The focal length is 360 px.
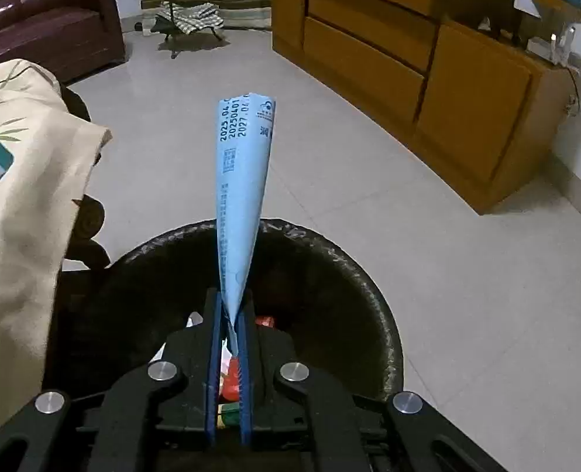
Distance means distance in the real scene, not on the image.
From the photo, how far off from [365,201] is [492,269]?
428mm

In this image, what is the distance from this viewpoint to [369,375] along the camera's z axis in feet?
0.754

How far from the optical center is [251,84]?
1.481 m

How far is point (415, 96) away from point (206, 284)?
3.359 feet

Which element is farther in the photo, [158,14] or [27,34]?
[158,14]

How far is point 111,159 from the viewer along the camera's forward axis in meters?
1.096

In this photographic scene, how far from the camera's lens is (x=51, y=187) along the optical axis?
0.654 feet

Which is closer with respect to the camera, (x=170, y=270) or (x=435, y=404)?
(x=170, y=270)

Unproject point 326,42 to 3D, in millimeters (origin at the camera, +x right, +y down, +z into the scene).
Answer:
(174, -785, 1333)

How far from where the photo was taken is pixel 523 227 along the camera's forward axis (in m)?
1.019

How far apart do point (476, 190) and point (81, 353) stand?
1.101 m

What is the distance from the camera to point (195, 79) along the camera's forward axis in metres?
1.495

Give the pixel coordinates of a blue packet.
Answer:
(239, 198)

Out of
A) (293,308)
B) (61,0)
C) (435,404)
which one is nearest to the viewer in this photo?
(293,308)

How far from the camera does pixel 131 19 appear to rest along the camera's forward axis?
1.940 m

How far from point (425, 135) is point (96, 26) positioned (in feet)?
5.124

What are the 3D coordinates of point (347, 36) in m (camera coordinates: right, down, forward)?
(0.241, -0.744, 1.210)

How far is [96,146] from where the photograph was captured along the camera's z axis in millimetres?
243
